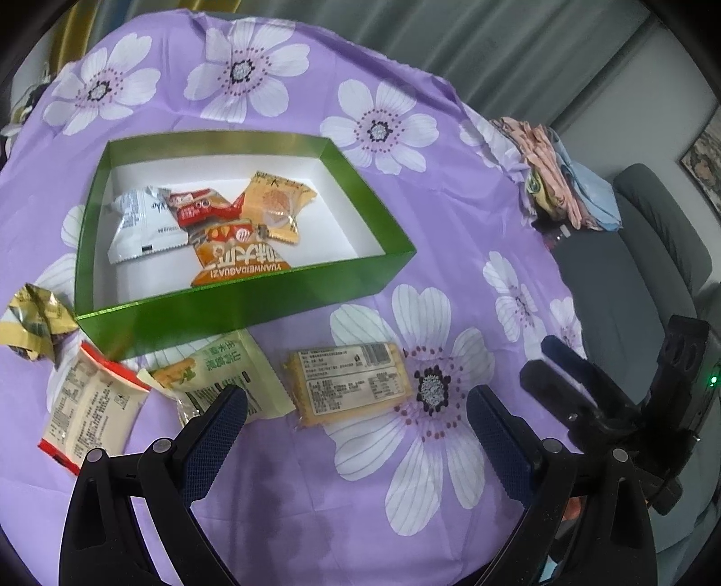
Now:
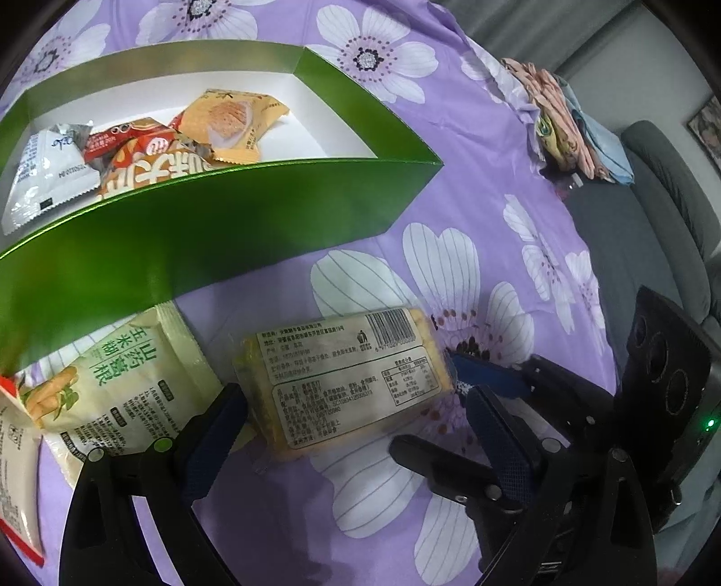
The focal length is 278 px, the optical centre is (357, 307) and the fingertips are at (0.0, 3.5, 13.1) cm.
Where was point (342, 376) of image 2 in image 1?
[345, 379]
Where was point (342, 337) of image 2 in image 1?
[346, 357]
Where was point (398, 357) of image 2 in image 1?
[378, 371]
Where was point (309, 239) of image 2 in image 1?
[330, 297]
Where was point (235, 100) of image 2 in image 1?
[280, 189]
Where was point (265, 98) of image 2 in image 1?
[301, 187]
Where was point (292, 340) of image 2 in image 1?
[317, 357]
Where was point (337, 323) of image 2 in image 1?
[343, 349]
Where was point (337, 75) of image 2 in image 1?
[352, 172]
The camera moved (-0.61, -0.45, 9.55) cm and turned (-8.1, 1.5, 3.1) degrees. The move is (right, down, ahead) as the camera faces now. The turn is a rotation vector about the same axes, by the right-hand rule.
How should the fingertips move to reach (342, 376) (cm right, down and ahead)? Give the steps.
Same point in image 1: (345, 379)
Lens distortion: small
With the camera's turn undone = (345, 379) rotated by (8.1, -1.5, -3.1) degrees = (341, 339)
Shift in y = 339 - 376 = -37 px
Pixels from centre = 339 - 307 = 32 px
Depth = (focal length · move down - pixels from centre · move ahead) / shift = (278 · (-0.45) - 32 · 9.55) / (-37) = (-125.1 - 305.6) / (-37) = -430.7 / (-37) = 11.6 cm
Right of the camera = (x - centre x) · depth / focal length = (342 - 357) · 11.6 / 278 = -0.6 cm
Down from the camera = (y - centre y) · depth / focal length = (376 - 307) · 11.6 / 278 = 2.9 cm
Offset = (right, down, depth) - fingertips = (-0.6, 2.9, 11.6) - (0.0, 3.5, 13.1) = (-0.6, -0.6, -1.5) cm
Between the fingers? yes
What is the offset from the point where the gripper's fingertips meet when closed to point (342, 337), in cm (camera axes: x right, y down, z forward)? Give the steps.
Same point in image 1: (346, 357)
Lens distortion: small
With the camera's turn undone = (346, 357) rotated by (8.1, -1.5, -3.1) degrees = (341, 318)
Shift in y = 318 - 337 = -19 px
Pixels from centre = 318 - 307 = 11 px
Depth = (focal length · move down - pixels from centre · move ahead) / shift = (278 · (-0.45) - 11 · 9.55) / (-19) = (-125.1 - 105.05) / (-19) = -230.15 / (-19) = 12.1 cm
Right of the camera = (x - centre x) · depth / focal length = (342 - 357) · 12.1 / 278 = -0.7 cm
Down from the camera = (y - centre y) · depth / focal length = (337 - 307) · 12.1 / 278 = 1.3 cm
Offset = (right, down, depth) - fingertips = (-0.7, 1.3, 12.1) - (0.0, 3.5, 13.1) = (-0.7, -2.2, -1.0) cm
Between the fingers? no
